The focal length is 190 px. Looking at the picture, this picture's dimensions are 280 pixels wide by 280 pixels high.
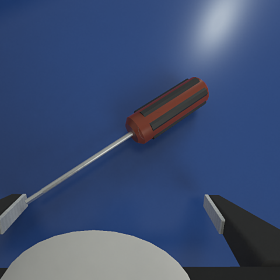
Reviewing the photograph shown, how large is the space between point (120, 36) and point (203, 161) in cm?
12.5

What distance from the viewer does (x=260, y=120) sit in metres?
0.150

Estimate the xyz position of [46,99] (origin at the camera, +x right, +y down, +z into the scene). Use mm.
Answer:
(-68, -30, 140)

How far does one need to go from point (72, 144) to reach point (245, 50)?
0.168m

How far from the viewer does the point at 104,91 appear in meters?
0.146

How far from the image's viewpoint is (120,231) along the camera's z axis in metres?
0.115

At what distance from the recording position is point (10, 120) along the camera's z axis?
13.2 centimetres

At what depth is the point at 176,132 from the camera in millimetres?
140

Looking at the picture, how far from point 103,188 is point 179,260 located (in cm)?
6.1

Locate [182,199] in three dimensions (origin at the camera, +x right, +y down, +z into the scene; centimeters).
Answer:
(2.7, 3.8, 12.4)

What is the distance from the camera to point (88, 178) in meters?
0.123

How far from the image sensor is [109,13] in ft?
0.572

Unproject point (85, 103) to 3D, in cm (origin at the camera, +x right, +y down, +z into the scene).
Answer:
(-4.1, -2.6, 14.1)

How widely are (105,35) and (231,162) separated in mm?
144

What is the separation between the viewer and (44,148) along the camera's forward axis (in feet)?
0.418

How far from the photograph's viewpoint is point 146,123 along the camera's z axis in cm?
11.7
